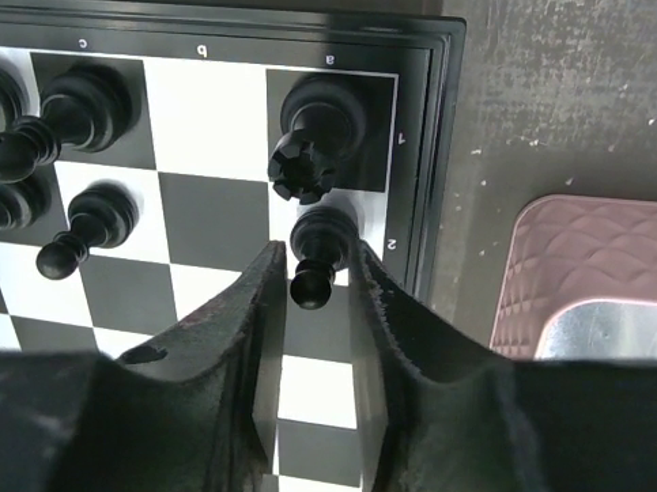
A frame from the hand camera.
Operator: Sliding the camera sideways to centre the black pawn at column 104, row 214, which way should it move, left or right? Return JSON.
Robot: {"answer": "left"}
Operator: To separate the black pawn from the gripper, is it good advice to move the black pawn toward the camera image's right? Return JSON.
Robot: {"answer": "no"}
